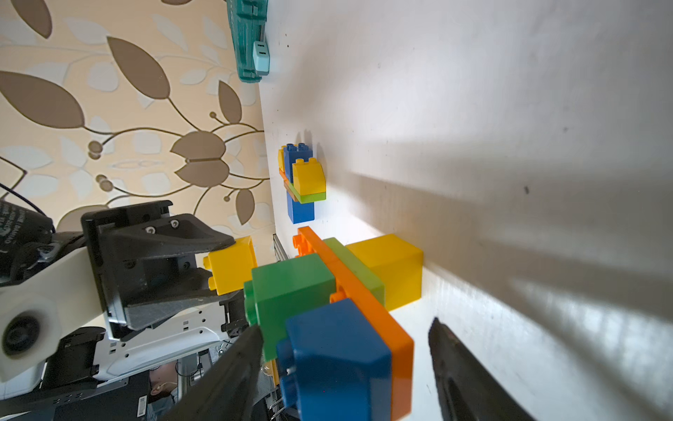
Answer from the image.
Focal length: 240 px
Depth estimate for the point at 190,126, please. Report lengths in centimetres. About 66.3 centimetres
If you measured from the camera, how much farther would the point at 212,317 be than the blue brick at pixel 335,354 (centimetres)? About 40.1 centimetres
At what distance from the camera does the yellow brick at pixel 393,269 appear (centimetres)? About 13.0 centimetres
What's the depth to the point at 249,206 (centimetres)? About 77.7 centimetres
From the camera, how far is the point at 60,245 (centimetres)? About 21.2 centimetres
